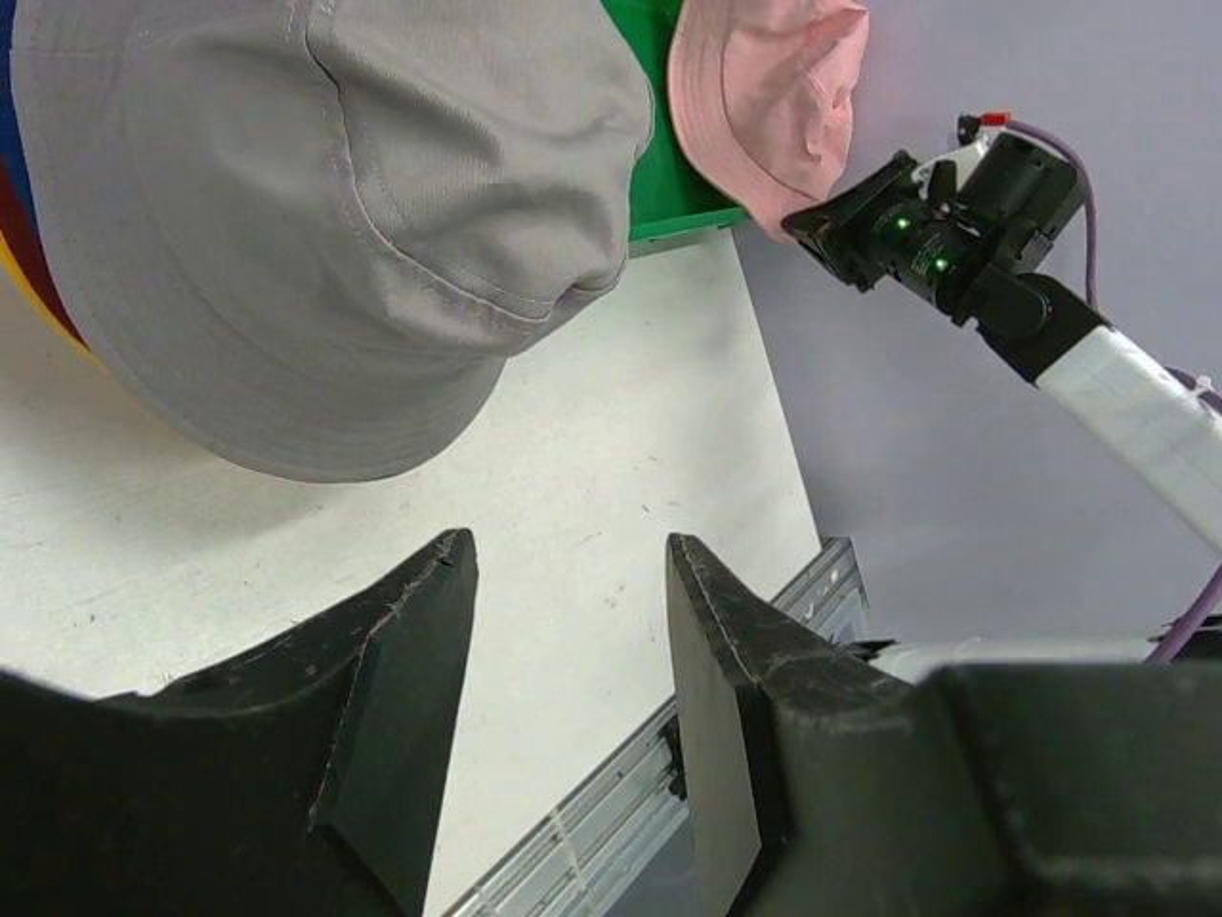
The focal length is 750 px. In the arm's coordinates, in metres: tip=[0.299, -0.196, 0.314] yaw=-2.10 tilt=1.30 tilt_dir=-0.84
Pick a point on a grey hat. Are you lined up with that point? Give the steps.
Grey hat: pixel (316, 209)
Spot straight below the gripper: (113, 619)
Gap right in the picture ≈ -0.027 m (measured parallel to the ground, though from here the point appears right of the landing spot)
Gap up in the picture ≈ 0.100 m
Picture right, in the arm's axes = (cos(yaw), sin(yaw)) = (cos(-2.10), sin(-2.10)) = (-0.505, -0.863)
Picture up, in the arm's axes = (-sin(yaw), cos(yaw)) = (0.863, -0.505)
Move = gap right × picture right + gap up × picture up = -0.027 × (-0.505, -0.863) + 0.100 × (0.863, -0.505) = (0.100, -0.027) m
Goal = tip + move = (0.299, -0.196) + (0.100, -0.027) = (0.399, -0.223) m
Length of the move = √(0.100² + (-0.027)²) = 0.104 m
Lined up (within 0.02 m)? 0.104 ≥ 0.02, so no
